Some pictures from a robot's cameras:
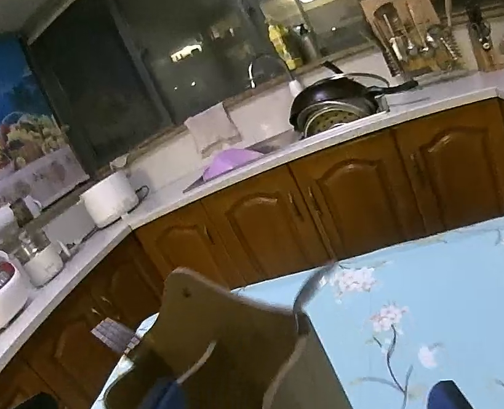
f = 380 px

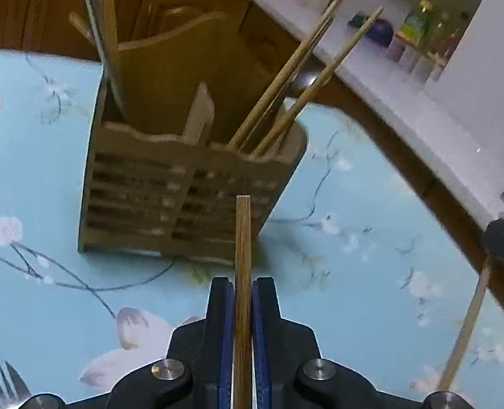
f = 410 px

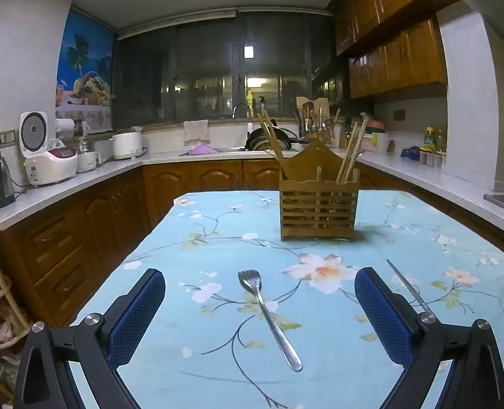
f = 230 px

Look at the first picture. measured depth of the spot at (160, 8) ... 184.0 centimeters.
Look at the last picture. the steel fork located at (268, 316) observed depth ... 24.6 centimeters.
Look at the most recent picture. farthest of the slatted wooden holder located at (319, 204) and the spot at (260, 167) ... The spot at (260, 167).
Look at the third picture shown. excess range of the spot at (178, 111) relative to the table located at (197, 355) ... 180.6 centimeters.
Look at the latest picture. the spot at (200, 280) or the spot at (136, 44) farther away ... The spot at (136, 44).
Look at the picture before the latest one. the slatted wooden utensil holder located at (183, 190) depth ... 28.5 centimeters.
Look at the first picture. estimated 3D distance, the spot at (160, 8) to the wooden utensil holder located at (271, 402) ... 211.8 centimeters.
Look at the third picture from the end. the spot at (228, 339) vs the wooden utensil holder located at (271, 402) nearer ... The wooden utensil holder located at (271, 402).
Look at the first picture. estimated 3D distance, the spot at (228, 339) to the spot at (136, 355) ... 8.2 centimeters.
